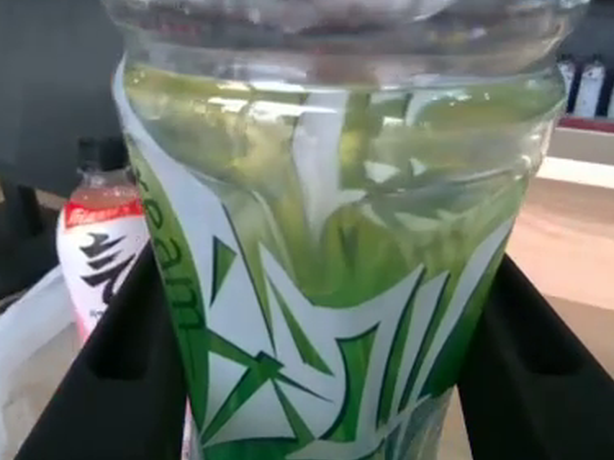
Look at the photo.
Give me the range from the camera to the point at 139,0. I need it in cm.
Approx. 7.1 cm
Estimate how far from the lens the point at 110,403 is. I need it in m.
Approx. 0.073 m
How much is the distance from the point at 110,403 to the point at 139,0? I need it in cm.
Approx. 5.5 cm
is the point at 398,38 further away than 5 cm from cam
Yes
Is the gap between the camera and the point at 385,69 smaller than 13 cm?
Yes
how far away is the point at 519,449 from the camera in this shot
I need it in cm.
Approx. 7.6 cm
